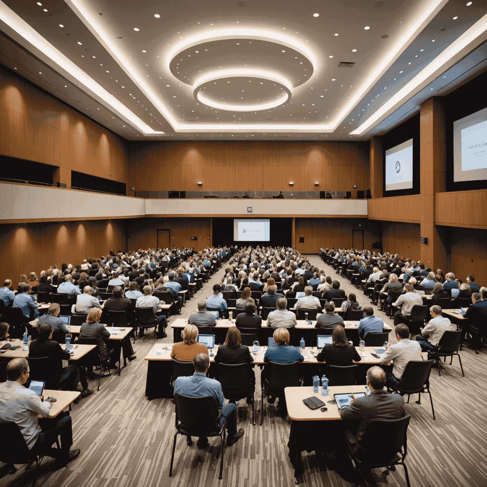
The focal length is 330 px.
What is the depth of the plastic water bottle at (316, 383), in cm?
394.9
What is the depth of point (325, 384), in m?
3.869
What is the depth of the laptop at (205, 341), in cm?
530.5
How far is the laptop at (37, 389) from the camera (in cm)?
368.2
